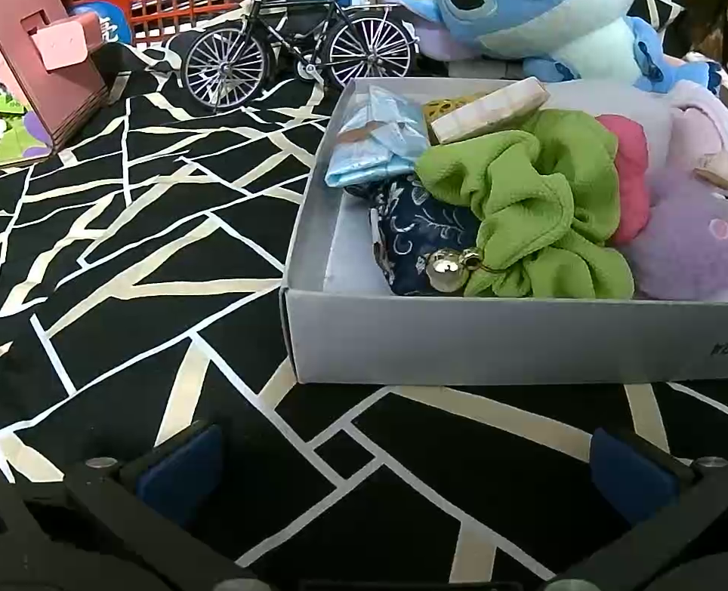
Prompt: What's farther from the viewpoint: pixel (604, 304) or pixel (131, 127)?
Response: pixel (131, 127)

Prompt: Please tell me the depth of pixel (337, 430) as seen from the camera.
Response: 15.8 centimetres

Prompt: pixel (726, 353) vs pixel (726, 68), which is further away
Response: pixel (726, 68)

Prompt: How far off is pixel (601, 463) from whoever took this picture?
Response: 12.5 centimetres

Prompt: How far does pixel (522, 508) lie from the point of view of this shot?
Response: 13.5 centimetres

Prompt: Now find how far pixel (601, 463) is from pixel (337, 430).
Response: 7.3 centimetres

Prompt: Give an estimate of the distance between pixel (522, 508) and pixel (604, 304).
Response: 6.0 centimetres

